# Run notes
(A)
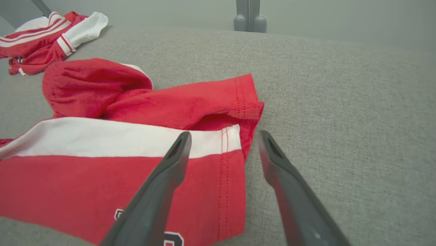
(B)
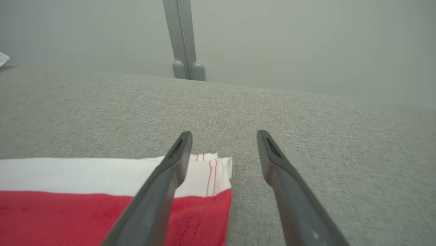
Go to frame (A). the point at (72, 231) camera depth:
5 in
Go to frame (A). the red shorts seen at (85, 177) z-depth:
5 in
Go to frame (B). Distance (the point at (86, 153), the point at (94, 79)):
6 in
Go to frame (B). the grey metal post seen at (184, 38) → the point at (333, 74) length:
17 in
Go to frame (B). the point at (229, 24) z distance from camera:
17 in
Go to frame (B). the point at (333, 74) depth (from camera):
18 in
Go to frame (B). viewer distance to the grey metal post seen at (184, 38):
19 in
